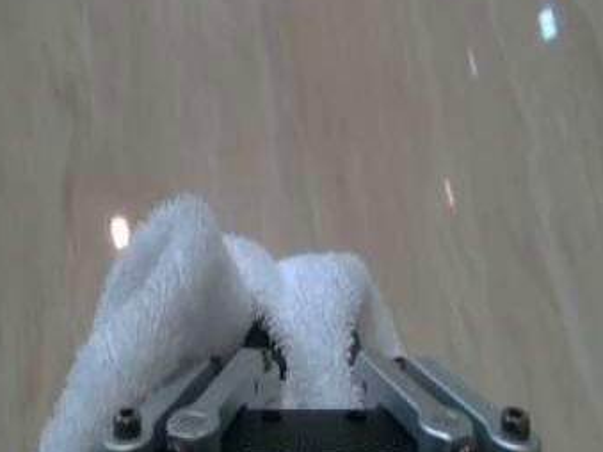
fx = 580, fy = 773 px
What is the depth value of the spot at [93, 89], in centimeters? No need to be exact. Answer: Its depth is about 27 centimeters.
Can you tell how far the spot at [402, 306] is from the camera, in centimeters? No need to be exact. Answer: Approximately 27 centimeters.
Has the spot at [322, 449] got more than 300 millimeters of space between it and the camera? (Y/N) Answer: N.
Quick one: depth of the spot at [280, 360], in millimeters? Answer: It's 191 millimeters away.
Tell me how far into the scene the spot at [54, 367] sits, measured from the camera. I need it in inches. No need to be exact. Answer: About 9 inches from the camera.
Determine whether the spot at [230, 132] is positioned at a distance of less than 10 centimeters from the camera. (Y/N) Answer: N.
